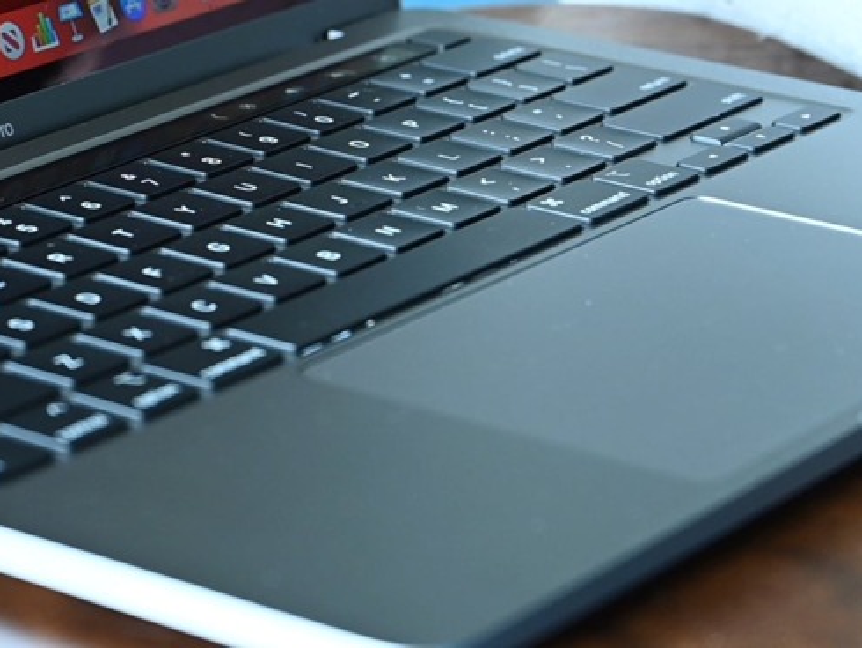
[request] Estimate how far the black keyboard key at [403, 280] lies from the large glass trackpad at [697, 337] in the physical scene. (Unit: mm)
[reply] 70 millimetres
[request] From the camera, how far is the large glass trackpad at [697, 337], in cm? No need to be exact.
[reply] 61 centimetres
